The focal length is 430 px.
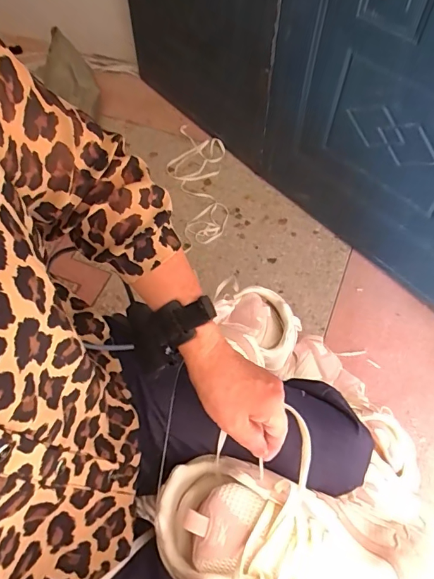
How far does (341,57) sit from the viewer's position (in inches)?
32.49

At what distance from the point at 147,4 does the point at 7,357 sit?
133.0 cm

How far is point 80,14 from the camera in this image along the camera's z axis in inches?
55.86

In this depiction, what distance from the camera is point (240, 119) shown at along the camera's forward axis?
1.169m

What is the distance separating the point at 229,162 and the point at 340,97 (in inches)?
17.93

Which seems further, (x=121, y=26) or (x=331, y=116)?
(x=121, y=26)

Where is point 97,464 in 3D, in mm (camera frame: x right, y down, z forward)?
(-98, 142, 354)

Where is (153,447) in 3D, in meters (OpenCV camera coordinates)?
(-0.067, 0.164, 0.452)

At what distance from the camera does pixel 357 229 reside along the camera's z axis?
107.2cm

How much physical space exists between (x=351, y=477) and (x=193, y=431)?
6.28 inches

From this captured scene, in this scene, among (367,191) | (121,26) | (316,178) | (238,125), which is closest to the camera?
(367,191)

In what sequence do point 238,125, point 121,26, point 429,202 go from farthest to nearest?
1. point 121,26
2. point 238,125
3. point 429,202

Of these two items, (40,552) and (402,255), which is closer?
(40,552)

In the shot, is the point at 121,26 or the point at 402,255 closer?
the point at 402,255

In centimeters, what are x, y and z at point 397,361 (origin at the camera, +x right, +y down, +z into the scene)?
(39.7, 15.8, 96.9)

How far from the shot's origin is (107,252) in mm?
356

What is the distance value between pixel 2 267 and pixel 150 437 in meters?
0.275

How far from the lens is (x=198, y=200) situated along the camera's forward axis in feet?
3.922

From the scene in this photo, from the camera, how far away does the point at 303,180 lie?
1.115 m

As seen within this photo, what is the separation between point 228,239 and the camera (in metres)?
1.138

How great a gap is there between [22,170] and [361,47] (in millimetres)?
732

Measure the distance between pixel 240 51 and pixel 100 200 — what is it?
0.884 metres

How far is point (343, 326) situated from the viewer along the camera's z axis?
1.016 meters
